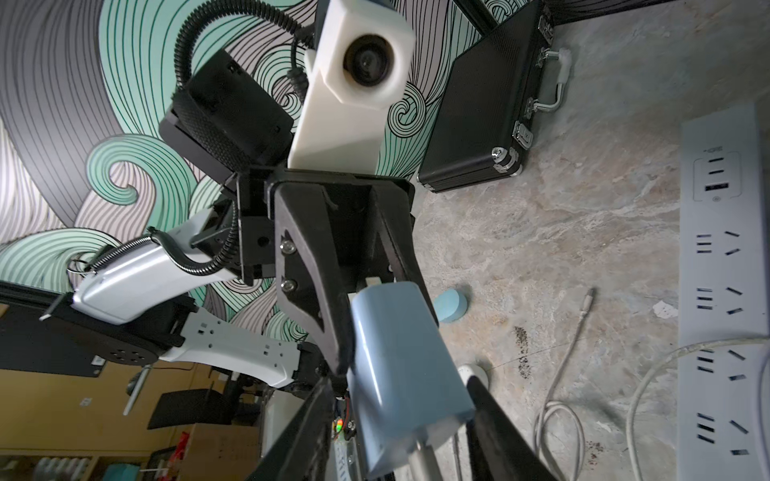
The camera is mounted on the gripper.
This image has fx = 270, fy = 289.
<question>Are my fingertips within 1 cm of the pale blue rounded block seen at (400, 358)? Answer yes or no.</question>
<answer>no</answer>
